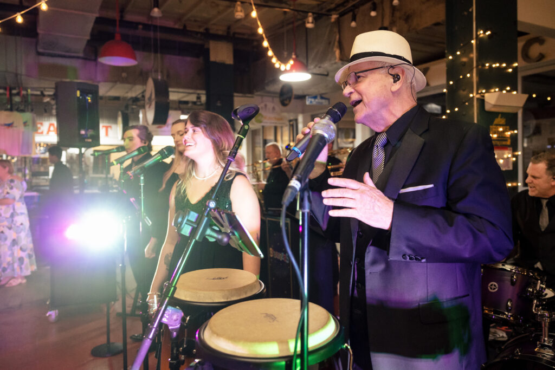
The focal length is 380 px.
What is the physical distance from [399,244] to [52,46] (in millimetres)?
8313

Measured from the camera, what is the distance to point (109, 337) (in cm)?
373

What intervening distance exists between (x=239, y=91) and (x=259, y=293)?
9856 mm

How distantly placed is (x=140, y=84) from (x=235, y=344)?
9.83 m

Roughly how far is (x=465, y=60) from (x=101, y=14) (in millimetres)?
7157

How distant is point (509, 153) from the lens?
4.54 meters

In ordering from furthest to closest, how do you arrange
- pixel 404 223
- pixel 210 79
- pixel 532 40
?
pixel 210 79 > pixel 532 40 > pixel 404 223

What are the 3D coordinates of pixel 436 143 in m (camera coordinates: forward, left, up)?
(1.46, -0.60, 0.16)

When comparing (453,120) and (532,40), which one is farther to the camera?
(532,40)

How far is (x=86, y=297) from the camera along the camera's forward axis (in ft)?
15.7

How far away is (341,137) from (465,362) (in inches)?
452

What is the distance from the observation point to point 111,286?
4867mm

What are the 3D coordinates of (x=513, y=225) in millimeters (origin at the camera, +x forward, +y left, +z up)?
(3359, -2067, -356)

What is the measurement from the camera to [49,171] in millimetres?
12578

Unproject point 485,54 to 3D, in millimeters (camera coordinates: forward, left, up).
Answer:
(4352, -2358, 1482)

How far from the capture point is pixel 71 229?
456 centimetres

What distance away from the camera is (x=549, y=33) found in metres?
5.34

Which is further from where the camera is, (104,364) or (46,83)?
(46,83)

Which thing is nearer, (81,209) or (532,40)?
(81,209)

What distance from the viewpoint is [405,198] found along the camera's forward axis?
1.43 meters

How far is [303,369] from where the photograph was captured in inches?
39.4

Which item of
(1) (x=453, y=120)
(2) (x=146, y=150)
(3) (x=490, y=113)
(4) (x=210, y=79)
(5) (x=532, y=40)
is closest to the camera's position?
(1) (x=453, y=120)

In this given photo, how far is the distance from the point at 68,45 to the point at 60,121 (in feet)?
10.7
